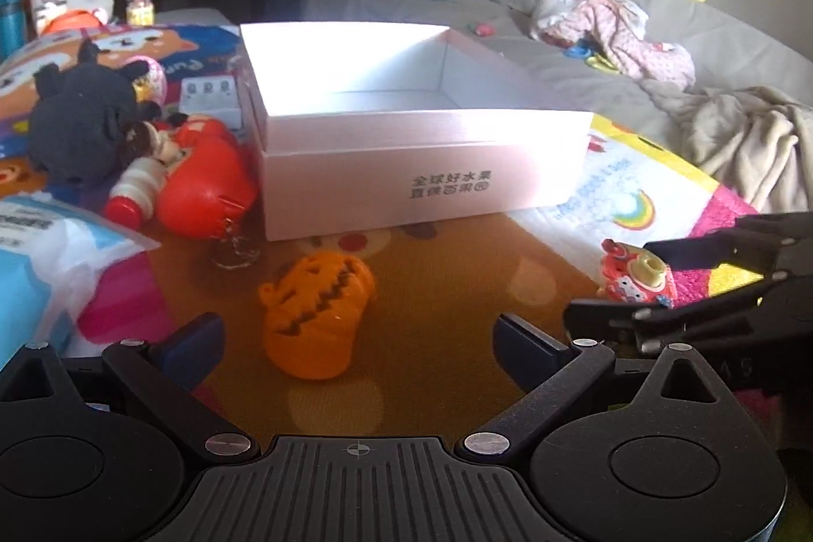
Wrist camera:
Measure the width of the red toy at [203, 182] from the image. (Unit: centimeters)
4.8 centimeters.
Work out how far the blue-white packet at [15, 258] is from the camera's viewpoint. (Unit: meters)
0.130 meters.
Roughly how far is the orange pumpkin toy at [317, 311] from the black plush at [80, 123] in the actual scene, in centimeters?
17.8 centimeters.
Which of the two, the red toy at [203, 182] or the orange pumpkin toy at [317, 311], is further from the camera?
The red toy.
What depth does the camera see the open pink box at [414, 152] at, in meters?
0.207 meters.
